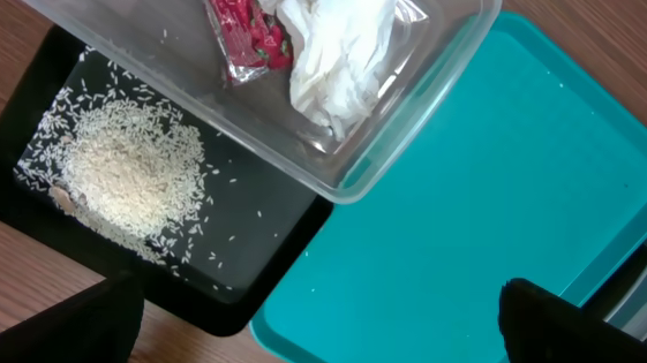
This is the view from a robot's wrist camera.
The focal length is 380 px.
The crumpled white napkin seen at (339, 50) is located twenty-four centimetres from the end effector's fingertips.
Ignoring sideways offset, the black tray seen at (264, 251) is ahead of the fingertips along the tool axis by twenty-three centimetres.
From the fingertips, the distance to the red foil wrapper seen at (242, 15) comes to twenty-six centimetres.
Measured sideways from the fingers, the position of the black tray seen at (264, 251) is six centimetres left.
